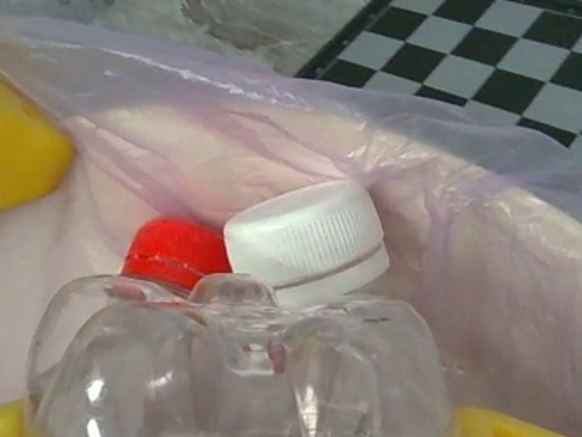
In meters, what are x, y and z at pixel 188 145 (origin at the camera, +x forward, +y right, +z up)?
(0.149, -0.023, 0.016)

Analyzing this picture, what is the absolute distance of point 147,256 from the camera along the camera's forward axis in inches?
6.30

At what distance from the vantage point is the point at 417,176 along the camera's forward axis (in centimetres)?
12.8

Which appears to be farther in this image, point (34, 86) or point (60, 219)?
point (60, 219)

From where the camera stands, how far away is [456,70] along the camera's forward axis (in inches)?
20.57

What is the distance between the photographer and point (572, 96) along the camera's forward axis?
48.3 cm

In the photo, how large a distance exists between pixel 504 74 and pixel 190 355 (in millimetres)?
475

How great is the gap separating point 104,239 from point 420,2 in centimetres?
48.4

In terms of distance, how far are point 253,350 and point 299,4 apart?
0.651 meters

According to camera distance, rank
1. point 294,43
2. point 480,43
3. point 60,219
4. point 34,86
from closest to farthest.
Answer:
point 34,86 → point 60,219 → point 480,43 → point 294,43

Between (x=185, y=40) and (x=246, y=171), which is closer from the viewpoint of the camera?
(x=246, y=171)

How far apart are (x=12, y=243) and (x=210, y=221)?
53 millimetres

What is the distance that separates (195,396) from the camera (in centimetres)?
8.2

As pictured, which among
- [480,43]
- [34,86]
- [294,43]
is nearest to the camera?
[34,86]

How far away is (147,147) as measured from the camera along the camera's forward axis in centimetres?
15.3

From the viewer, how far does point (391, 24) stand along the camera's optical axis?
0.573m

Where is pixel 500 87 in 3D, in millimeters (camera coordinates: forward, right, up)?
(501, 154, 97)

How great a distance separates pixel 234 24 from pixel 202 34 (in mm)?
36

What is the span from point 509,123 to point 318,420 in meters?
0.435

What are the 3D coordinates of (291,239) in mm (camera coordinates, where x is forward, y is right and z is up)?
(128, 0, -4)

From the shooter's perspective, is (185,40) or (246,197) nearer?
(246,197)

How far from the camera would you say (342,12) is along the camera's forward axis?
66.9cm

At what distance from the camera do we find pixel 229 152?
0.482ft
